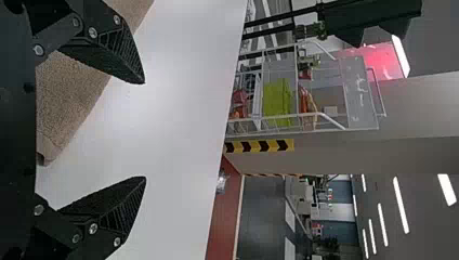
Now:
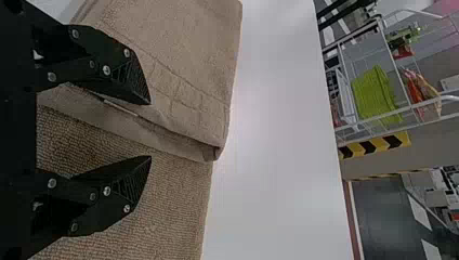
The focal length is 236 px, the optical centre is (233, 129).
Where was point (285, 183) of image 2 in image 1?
[180, 96]
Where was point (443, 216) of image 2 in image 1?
[305, 223]
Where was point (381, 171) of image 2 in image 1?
[269, 171]
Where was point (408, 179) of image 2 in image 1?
[289, 187]
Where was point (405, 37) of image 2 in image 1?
[309, 64]
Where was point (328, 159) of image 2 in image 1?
[220, 107]
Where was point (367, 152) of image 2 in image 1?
[262, 150]
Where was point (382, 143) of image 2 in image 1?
[274, 145]
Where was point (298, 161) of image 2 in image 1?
[195, 91]
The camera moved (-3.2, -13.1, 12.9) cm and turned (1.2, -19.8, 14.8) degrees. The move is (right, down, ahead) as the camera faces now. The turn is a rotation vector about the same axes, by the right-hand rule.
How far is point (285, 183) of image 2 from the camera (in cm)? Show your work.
In image 1: (180, 96)
Lens distortion: small
Corrected for the turn = (180, 96) rotated by (-1.2, 19.8, -14.8) degrees = (256, 106)
Disparity in y = 106 - 183 = -77 px
Pixels from centre = 106 - 129 = -23 px
Depth = (focal length · move down - pixels from centre · move ahead) / disparity = (236 · (-13.1) - (-23) · 12.9) / (-77) = (-3091.6 - (-296.7)) / (-77) = -2794.9 / (-77) = 36.3 cm
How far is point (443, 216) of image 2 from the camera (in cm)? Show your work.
In image 1: (305, 223)
Lens distortion: small
Corrected for the turn = (305, 223) rotated by (-1.2, 19.8, -14.8) degrees = (440, 211)
Disparity in y = 211 - 216 = -5 px, too small to triangulate
Depth ≈ 772.8 cm
